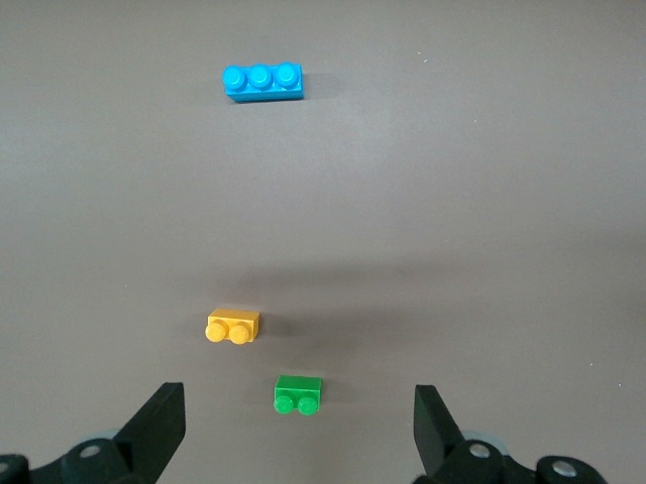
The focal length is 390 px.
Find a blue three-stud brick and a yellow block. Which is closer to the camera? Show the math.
Blue three-stud brick: at (258, 83), depth ≈ 46.0 cm
Yellow block: at (234, 325), depth ≈ 51.7 cm
Comparison: 46.0 < 51.7
Answer: blue three-stud brick
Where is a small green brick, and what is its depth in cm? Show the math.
Pixel: (295, 392)
Edges: (274, 394), (319, 396)
Apparent span = √((319 - 274)² + (396 - 394)²) = 45 px
Physical span ≈ 6.2 cm
Distance = focal length · physical span / apparent span = 390 · 6.2 / 45 = 53.7 cm
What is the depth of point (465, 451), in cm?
10.6
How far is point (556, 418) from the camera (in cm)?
56.8
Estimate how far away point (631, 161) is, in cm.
51.0
